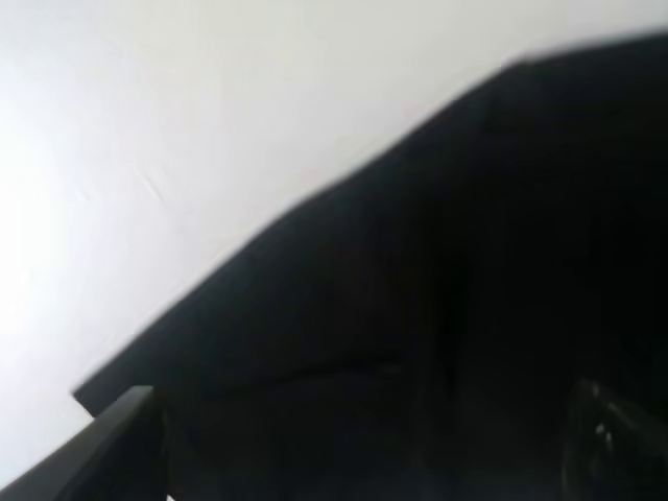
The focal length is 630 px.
- Find the depth of the table at (157, 125).
- 0.188 m
- Along the viewing direction, how far away is the shirt at (438, 313)?
- 0.203 m
- the depth at point (490, 262)?
- 0.198 m
- What's the depth of point (256, 101) in this frame?
- 0.186 m
- what is distance between the table at (157, 125) and the shirt at (438, 313)
- 0.104 m
